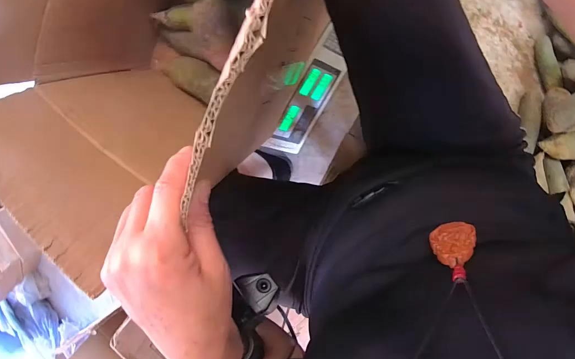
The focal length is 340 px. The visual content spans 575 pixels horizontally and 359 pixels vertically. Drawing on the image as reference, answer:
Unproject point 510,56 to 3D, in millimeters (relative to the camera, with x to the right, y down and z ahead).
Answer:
(470, -256, 580)

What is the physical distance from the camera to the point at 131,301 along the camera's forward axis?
17.5cm

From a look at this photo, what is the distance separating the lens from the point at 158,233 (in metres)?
0.168

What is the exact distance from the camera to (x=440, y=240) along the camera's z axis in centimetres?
22.9

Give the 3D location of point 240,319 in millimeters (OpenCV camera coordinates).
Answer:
(-43, 114, 262)

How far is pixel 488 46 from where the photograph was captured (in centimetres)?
58.2

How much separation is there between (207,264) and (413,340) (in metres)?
0.127

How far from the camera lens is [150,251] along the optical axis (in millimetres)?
163

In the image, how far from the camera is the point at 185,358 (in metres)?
0.184

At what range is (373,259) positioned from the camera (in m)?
0.284

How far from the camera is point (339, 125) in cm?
70.5

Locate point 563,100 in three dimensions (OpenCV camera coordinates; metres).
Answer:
(0.537, -0.141, 0.499)

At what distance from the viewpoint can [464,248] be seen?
0.215 meters
